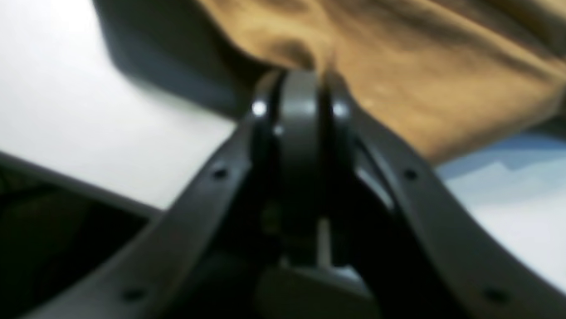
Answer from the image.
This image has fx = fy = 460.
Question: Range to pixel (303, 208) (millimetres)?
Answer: 96 millimetres

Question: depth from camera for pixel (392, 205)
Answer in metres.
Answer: 0.077 metres

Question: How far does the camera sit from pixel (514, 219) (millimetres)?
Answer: 147 millimetres

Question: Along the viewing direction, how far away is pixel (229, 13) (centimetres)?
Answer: 13.3 centimetres

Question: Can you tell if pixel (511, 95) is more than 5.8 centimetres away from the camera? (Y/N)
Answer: Y

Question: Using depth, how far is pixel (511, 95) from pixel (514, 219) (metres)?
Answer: 0.041 metres

